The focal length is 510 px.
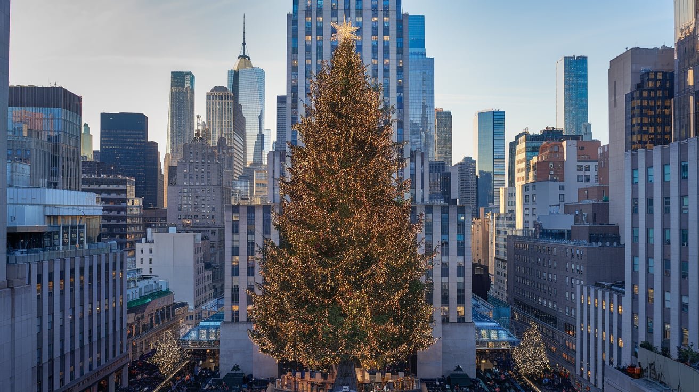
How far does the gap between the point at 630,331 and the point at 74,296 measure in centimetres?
5430

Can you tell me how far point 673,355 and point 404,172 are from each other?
119ft

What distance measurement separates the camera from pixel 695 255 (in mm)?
42625

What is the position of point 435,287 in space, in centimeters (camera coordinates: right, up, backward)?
(978, -1045, -5816)

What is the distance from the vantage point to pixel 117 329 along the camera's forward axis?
5534 centimetres

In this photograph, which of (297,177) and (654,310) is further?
(654,310)

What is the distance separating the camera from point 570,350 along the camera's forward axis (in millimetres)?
73750

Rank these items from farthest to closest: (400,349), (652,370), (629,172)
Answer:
(629,172) → (400,349) → (652,370)

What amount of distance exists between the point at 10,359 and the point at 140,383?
30.5 m

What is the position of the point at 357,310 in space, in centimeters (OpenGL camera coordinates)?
(43, -601, -2675)

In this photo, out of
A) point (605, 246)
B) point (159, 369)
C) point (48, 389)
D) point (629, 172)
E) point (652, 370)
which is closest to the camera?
point (652, 370)

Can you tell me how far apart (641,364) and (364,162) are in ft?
55.6

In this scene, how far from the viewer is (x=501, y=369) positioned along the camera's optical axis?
63.4 meters

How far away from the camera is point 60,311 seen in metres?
45.5

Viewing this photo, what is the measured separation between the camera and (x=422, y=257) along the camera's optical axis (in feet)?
107

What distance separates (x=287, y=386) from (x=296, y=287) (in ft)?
47.6

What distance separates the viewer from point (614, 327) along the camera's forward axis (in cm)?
5650

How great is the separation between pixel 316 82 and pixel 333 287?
1272cm

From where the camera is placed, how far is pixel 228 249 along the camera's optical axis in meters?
59.6

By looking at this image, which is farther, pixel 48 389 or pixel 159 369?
pixel 159 369

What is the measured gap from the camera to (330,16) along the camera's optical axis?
2943 inches

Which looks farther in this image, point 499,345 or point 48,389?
point 499,345

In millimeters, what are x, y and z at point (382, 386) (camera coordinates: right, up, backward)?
(2592, -14827, -39812)
